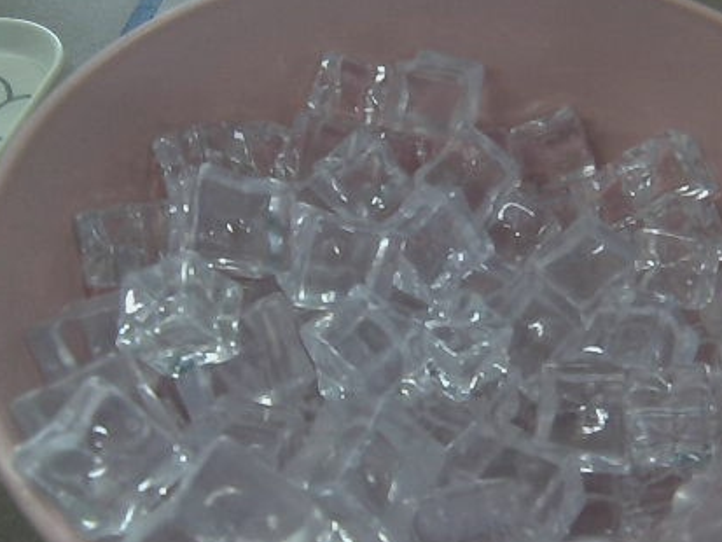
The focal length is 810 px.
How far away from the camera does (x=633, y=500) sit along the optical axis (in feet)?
0.572

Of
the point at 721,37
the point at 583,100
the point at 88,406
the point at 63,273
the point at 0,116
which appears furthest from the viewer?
the point at 0,116

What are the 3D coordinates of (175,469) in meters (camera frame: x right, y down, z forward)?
(-0.031, 0.033, 0.137)

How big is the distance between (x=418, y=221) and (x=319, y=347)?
0.045 meters

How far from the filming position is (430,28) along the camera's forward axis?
0.797 ft

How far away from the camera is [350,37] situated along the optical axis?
0.241 meters

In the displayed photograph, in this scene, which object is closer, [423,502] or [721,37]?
[423,502]

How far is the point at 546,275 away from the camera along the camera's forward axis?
0.671 feet

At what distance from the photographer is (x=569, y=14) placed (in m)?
0.233

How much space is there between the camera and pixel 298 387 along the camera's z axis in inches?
7.14

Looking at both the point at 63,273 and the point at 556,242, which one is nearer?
the point at 63,273

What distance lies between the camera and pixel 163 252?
0.197 metres

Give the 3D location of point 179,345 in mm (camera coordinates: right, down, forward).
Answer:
(-37, 15, 171)

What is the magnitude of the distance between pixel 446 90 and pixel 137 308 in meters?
0.117

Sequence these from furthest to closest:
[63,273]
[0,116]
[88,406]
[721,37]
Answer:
[0,116]
[721,37]
[63,273]
[88,406]

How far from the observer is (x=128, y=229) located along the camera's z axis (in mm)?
194

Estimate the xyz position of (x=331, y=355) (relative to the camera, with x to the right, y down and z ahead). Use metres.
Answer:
(-0.007, 0.019, 0.184)

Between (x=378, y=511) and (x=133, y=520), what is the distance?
4.9 centimetres

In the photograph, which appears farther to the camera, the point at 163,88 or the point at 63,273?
the point at 163,88

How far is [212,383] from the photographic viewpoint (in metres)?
0.174

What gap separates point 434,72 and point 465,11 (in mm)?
20

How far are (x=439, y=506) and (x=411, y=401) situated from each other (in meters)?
0.029
